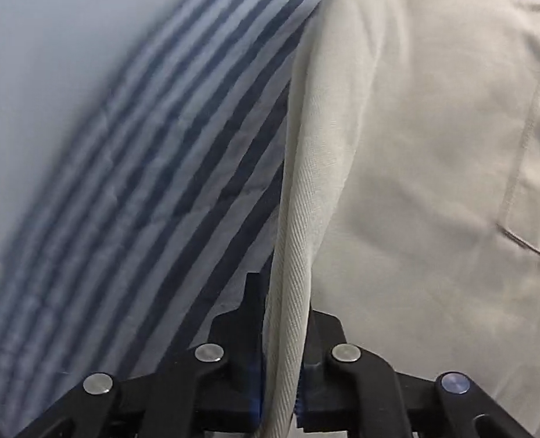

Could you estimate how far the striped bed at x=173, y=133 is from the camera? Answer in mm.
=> It's roughly 236 millimeters from the lens.
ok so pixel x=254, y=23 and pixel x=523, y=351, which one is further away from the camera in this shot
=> Pixel x=254, y=23 sits farther back.
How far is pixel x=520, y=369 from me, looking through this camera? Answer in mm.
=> It's roughly 129 millimeters from the lens.
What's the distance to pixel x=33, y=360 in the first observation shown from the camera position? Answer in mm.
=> About 219 millimeters from the camera.
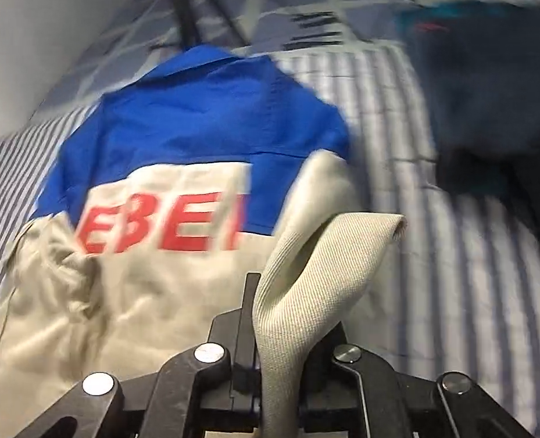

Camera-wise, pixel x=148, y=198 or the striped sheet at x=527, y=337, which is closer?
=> The striped sheet at x=527, y=337 is in front.
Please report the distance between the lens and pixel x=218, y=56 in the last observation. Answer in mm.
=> Depth: 350 millimeters.
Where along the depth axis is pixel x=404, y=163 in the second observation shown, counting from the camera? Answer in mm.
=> Pixel x=404, y=163 in the second observation shown sits about 250 millimeters away.
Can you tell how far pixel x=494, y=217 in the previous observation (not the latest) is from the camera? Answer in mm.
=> Approximately 151 millimeters.
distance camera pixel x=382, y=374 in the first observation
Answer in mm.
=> The depth is 69 millimeters.
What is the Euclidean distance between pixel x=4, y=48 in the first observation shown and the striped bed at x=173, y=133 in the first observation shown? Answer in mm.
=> About 164 millimeters, straight-line.
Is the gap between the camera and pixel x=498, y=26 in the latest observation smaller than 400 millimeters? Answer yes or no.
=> Yes.
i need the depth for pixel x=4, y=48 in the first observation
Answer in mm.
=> 202 millimeters, roughly.
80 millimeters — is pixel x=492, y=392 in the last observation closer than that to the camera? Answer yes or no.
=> No.
